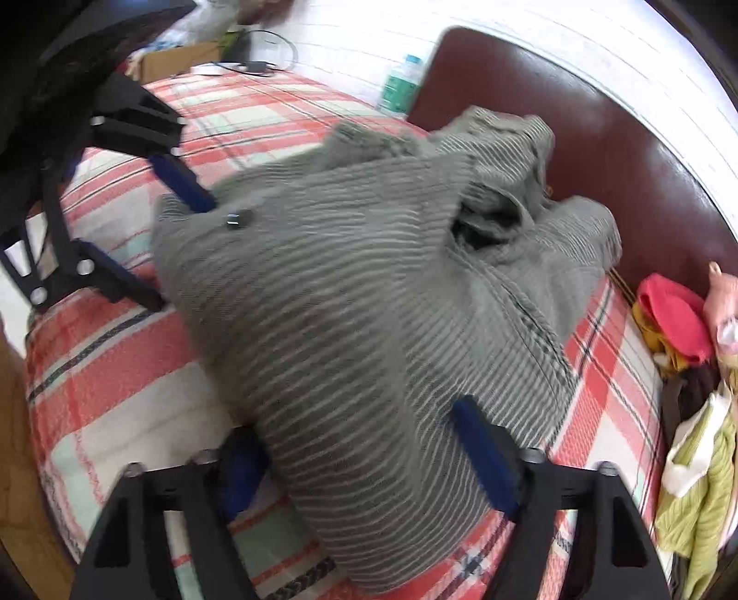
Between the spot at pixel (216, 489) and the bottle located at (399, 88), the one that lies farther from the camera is the bottle located at (399, 88).
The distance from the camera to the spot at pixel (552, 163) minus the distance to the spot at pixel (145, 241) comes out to 19.3 centimetres.
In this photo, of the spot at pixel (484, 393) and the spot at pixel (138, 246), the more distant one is the spot at pixel (138, 246).
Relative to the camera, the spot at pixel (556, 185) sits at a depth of 34.7 centimetres.
